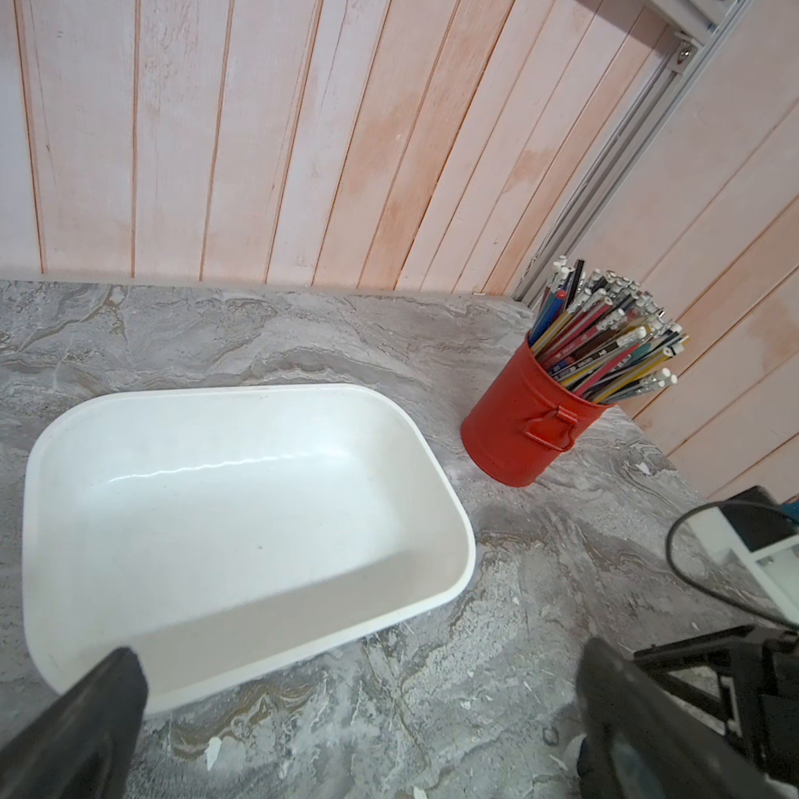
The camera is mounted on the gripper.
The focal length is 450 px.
(1) Please find the distance between the shallow white plastic storage box near (244, 525) and the gripper's fingertips.
Solution: The Euclidean distance from the gripper fingertips to the shallow white plastic storage box near (244, 525) is 22.2cm.
